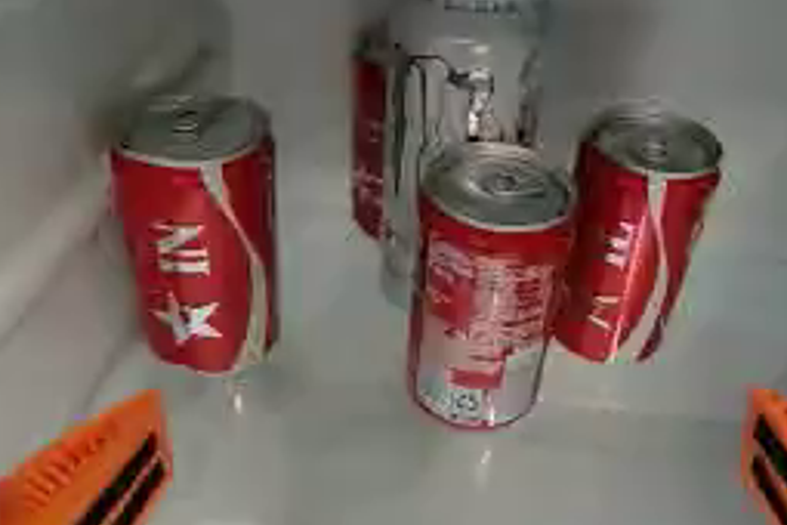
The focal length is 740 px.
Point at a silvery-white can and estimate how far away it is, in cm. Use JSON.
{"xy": [470, 23], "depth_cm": 26.6}
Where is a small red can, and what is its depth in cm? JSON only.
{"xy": [195, 155], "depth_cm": 25.5}
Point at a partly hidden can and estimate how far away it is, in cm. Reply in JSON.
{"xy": [498, 202], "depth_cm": 25.4}
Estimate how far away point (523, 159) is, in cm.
27.6
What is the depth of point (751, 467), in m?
0.179
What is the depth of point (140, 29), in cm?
29.6
